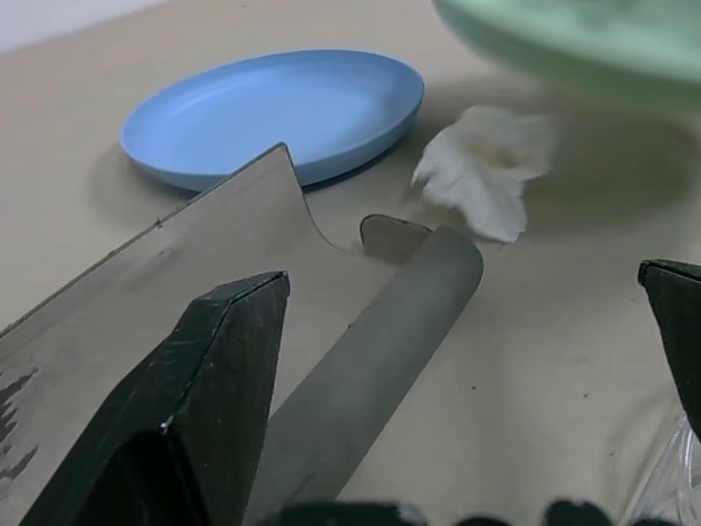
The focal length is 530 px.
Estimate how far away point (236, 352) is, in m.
0.074
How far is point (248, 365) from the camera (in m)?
0.079
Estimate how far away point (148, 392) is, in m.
0.062
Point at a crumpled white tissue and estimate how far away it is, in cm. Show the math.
Pixel: (484, 171)
Opposite edges: (432, 141), (528, 180)
Size in pixels = √((528 − 432)² + (180 − 141)²) = 104 px
True size ≈ 5.2 cm
Distance = focal length × true size ÷ size in pixels = 530 × 5.2 ÷ 104 = 26.5 cm
